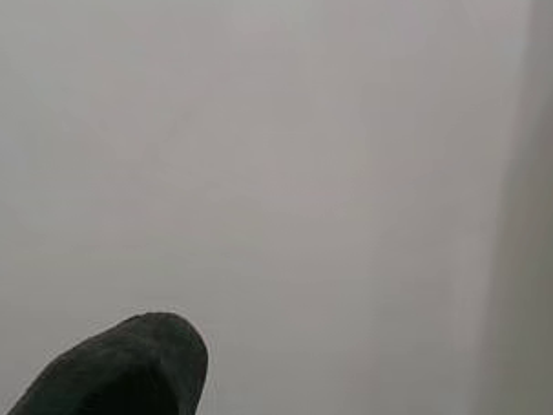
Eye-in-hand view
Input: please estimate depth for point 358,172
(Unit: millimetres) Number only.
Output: 344
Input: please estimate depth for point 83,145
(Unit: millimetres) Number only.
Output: 377
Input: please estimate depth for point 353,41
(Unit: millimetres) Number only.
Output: 314
